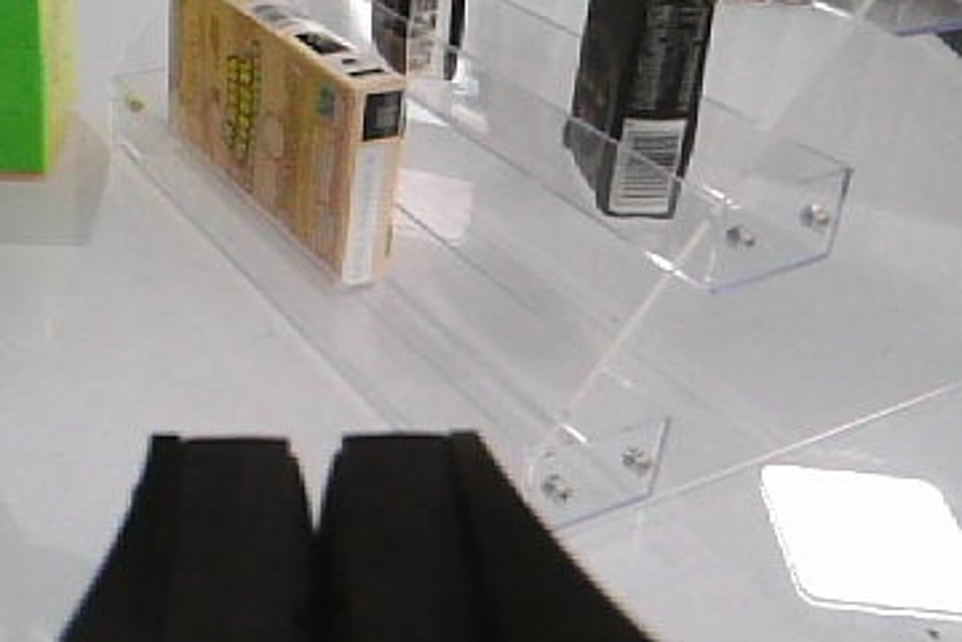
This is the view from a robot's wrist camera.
Question: From the wrist camera, does the tissue show up left or right of the gripper?
Answer: Right

Question: How far does the tissue lie from the point of view of this shot, in m?
Answer: Roughly 0.383 m

